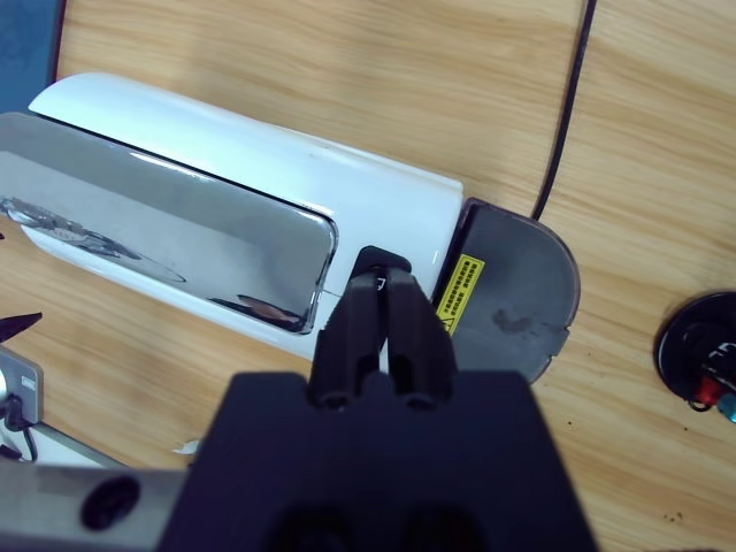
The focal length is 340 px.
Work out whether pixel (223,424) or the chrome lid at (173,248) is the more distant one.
the chrome lid at (173,248)
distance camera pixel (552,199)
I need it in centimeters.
30.7 centimeters
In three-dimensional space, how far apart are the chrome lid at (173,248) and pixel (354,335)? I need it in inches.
3.5 inches
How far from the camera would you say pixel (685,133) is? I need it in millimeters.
277 millimeters
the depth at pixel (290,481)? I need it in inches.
1.7 inches
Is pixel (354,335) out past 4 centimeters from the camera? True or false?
true
